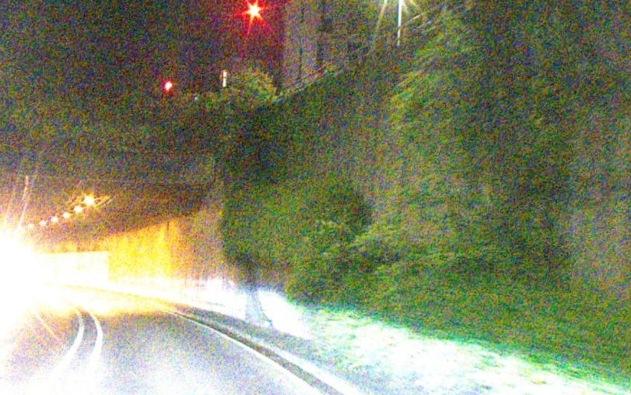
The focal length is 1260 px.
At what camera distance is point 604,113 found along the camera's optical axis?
13078mm

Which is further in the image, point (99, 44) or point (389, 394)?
point (99, 44)

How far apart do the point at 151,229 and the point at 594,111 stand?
57.3 metres

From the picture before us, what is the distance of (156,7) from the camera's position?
5368cm

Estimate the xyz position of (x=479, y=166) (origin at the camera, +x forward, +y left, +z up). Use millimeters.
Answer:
(17963, -2301, 410)

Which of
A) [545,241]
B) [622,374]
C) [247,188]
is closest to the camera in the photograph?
[622,374]

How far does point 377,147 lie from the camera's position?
84.1 feet

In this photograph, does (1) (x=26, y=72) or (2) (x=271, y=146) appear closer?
(2) (x=271, y=146)

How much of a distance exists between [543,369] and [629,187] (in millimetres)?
2699

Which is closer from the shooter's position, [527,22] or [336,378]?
[527,22]

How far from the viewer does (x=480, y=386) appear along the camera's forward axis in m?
12.5

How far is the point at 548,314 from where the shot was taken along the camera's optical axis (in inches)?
424

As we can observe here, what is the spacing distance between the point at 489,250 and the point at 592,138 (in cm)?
169

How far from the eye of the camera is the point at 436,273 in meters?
14.6

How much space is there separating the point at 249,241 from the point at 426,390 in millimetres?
20834

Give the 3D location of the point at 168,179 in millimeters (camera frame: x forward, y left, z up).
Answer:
(49590, 5835, 683)

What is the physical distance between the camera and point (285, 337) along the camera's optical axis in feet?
92.3

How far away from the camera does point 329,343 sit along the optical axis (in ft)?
67.2

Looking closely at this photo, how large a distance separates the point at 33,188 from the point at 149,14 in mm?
10202

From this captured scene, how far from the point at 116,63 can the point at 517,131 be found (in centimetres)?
4030

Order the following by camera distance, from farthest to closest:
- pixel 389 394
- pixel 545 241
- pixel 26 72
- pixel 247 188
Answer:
1. pixel 26 72
2. pixel 247 188
3. pixel 389 394
4. pixel 545 241

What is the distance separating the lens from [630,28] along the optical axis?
12.6 meters

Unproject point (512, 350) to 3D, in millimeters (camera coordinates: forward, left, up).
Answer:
(10651, -1656, -1236)
